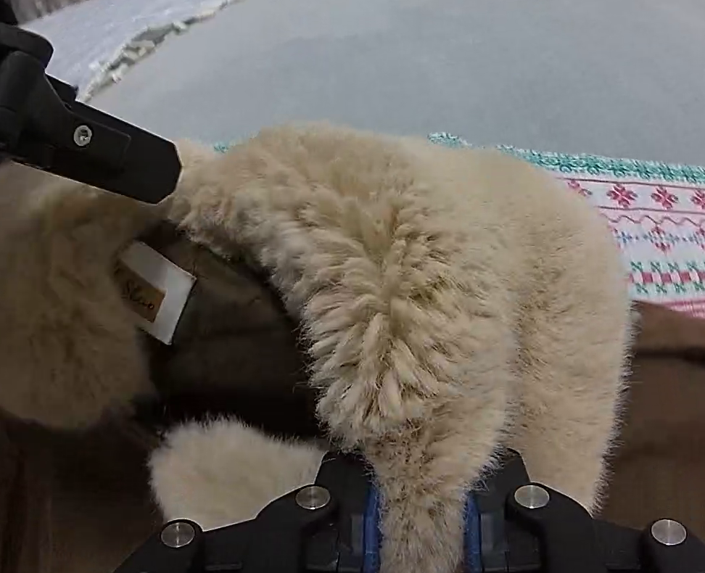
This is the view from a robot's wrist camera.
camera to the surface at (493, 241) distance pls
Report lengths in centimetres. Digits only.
9.1

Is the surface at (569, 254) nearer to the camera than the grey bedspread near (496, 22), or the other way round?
surface at (569, 254)

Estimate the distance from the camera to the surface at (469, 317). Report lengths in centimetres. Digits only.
8.2

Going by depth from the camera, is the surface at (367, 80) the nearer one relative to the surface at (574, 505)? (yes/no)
No.

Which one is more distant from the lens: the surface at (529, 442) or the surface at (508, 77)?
surface at (508, 77)

